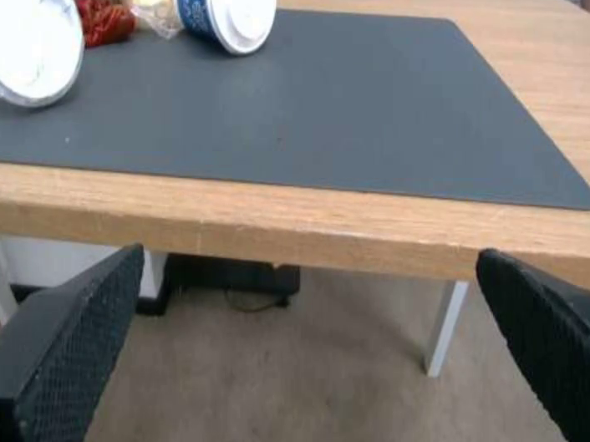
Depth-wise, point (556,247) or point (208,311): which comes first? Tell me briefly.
Point (556,247).
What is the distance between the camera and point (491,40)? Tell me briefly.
It's about 509 mm away.
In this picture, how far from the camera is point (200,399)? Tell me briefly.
Its depth is about 983 mm.
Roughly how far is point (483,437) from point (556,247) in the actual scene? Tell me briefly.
Around 891 mm.
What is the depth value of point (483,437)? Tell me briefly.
Somewhere near 972 mm.
